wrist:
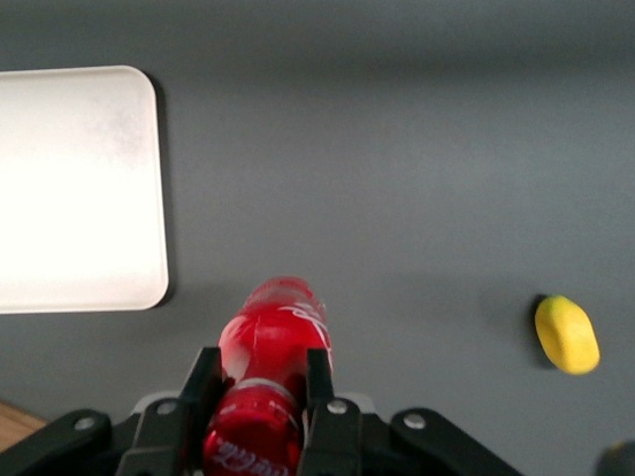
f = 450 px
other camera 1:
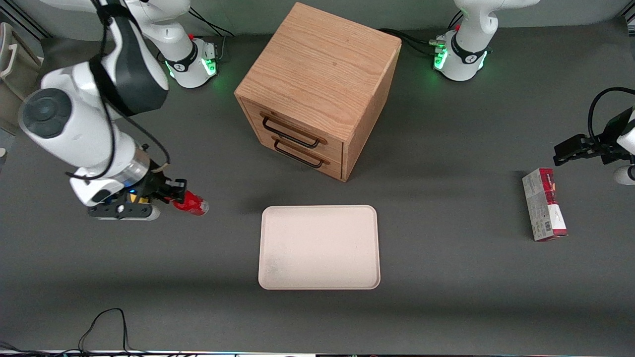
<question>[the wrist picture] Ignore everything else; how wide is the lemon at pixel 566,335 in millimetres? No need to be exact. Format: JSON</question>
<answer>{"value_mm": 58}</answer>
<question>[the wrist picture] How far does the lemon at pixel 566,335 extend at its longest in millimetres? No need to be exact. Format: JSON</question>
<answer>{"value_mm": 84}</answer>
